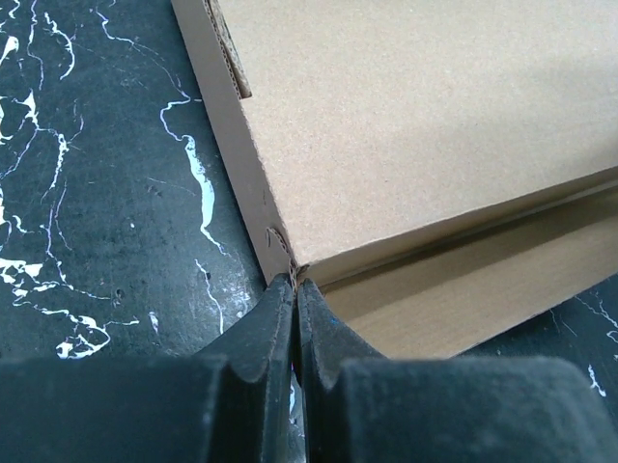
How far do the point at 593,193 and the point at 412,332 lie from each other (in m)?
0.13

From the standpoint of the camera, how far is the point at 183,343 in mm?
179

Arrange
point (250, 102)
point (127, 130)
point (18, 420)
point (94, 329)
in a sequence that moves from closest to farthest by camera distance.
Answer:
point (18, 420), point (250, 102), point (94, 329), point (127, 130)

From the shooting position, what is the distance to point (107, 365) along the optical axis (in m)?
0.03

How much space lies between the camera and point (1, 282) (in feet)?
0.56

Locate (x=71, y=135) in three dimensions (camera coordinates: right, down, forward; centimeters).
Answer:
(-11.3, -4.6, 19.6)

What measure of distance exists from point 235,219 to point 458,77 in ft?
0.38

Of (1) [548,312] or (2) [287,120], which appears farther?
(1) [548,312]

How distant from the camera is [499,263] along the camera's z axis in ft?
0.59

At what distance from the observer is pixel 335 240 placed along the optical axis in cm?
13.3

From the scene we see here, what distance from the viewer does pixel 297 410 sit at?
181mm

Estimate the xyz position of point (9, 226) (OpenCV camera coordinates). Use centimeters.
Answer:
(-13.1, -0.2, 17.9)

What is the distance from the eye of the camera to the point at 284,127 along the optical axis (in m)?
0.14

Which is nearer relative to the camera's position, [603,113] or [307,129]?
[307,129]

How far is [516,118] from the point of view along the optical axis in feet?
0.55

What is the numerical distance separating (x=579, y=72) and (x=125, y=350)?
0.762ft

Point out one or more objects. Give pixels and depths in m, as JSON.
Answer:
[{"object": "paper box", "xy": [461, 116], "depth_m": 0.161}]

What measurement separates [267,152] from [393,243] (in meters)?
0.05
